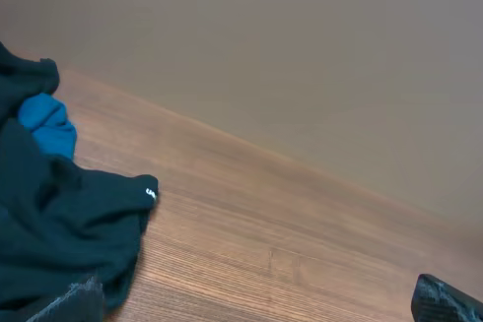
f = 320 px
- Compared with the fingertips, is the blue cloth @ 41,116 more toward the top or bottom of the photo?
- Top
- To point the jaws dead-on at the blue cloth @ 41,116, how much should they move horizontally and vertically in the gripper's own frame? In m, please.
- Left 0.267 meters / down 0.032 meters
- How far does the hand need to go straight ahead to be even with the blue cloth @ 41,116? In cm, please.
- 30.8 centimeters
